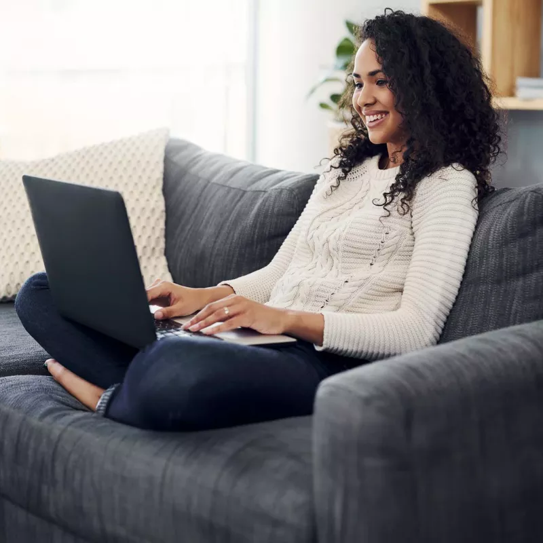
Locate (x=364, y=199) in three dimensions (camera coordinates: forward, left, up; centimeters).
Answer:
(172, -18, 14)

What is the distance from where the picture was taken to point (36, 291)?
1.67 meters

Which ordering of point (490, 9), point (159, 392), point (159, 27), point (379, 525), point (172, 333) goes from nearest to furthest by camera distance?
1. point (379, 525)
2. point (159, 392)
3. point (172, 333)
4. point (490, 9)
5. point (159, 27)

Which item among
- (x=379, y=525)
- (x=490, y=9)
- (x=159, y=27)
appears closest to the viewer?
(x=379, y=525)

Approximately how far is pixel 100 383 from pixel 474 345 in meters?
0.69

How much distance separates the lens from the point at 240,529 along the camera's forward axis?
1.13 meters

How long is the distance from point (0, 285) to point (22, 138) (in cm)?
134

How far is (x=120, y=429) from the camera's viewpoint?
4.39 ft

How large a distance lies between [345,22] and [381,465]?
2349 mm

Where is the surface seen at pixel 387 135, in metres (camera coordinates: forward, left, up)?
(1.73, -0.23, 0.27)

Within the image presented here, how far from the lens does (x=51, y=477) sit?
54.0 inches

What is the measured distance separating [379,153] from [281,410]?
68 centimetres

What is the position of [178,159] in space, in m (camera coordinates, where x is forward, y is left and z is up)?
(2.50, 0.26, 0.32)

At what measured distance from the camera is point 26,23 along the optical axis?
3443mm

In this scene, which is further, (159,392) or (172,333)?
(172,333)

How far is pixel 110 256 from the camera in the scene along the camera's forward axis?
132 cm

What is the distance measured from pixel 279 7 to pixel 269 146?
2.08 ft

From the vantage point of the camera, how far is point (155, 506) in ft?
4.01

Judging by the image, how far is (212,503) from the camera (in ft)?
3.81

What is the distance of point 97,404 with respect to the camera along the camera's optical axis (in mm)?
1478

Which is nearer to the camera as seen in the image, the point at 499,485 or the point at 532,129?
the point at 499,485

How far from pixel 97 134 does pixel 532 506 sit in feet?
9.39
